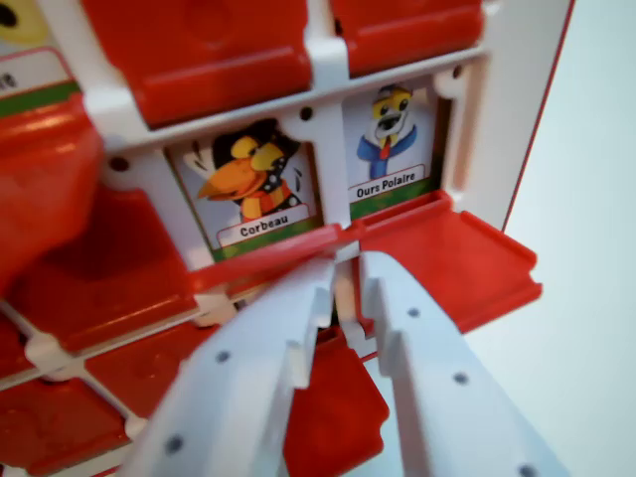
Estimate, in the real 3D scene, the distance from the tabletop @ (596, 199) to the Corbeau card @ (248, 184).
6.2 in
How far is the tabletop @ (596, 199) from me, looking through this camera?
5.9 in
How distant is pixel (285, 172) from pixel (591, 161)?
6.0 in
